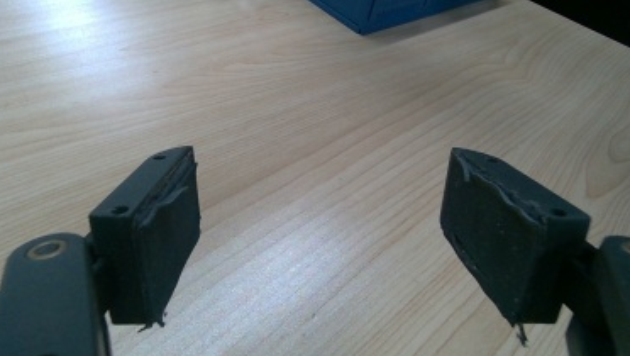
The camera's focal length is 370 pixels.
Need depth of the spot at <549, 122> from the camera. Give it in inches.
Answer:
The spot at <549, 122> appears at a camera distance of 11.8 inches.
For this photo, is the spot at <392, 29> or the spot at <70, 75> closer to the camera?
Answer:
Of the spot at <392, 29> and the spot at <70, 75>, the lower depth value goes to the spot at <70, 75>.
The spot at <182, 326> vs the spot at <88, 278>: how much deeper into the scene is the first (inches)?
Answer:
Seen from the camera, the spot at <182, 326> lies further off than the spot at <88, 278> by about 3.5 inches.
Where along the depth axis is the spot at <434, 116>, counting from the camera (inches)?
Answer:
The depth of the spot at <434, 116> is 11.0 inches.
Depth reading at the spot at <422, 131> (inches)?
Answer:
The depth of the spot at <422, 131> is 10.4 inches.
